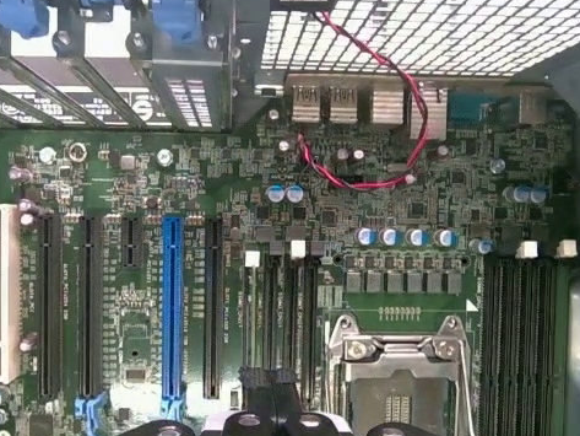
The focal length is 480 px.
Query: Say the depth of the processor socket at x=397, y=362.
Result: 24.6 centimeters
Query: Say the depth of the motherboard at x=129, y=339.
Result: 23.7 centimeters
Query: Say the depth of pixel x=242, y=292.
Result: 24.3 centimeters
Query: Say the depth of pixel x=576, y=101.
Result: 20.9 centimeters
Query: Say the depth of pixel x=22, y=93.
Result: 17.1 centimeters
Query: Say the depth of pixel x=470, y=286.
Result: 25.8 centimeters
